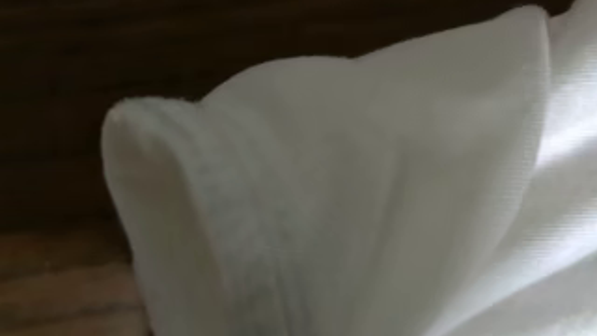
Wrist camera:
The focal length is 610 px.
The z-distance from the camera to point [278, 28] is 11.8 centimetres.
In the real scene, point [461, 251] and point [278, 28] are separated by 5.7 centimetres, point to point.
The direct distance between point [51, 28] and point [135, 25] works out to 1.5 centimetres.
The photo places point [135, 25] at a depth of 11.2 centimetres.
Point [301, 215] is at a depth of 11.5 centimetres.
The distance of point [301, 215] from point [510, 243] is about 4.6 centimetres.
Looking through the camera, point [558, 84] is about 12.3 centimetres away.
